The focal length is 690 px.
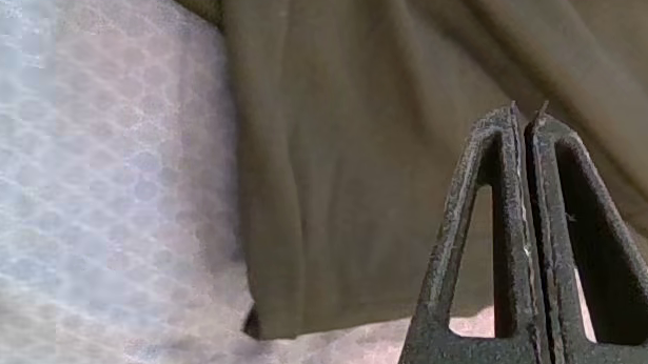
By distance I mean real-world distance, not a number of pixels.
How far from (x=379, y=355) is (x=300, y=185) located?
101 mm

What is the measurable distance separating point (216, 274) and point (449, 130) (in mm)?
97

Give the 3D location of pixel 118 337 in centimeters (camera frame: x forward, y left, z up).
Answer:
(24.0, 6.4, -5.0)

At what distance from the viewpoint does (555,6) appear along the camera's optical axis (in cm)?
26.3

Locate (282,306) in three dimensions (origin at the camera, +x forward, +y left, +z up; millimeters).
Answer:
(234, 13, -41)

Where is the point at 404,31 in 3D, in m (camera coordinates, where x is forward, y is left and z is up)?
(0.236, -0.028, 0.053)

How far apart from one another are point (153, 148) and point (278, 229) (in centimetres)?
4.6

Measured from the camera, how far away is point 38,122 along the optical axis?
0.692 ft

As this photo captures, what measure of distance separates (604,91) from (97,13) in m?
0.198

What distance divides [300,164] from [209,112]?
3.4 centimetres

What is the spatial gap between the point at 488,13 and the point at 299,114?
8.2cm

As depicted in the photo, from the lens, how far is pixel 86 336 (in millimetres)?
235

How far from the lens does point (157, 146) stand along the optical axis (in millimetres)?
229

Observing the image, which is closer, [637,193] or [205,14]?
[205,14]

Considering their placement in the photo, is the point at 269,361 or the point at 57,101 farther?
the point at 269,361

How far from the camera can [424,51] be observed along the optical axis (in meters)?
0.244

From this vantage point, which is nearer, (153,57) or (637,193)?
(153,57)

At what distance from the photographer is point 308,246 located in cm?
23.7

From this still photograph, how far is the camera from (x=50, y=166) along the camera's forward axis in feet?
0.705

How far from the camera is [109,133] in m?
0.221

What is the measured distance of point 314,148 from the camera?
237mm
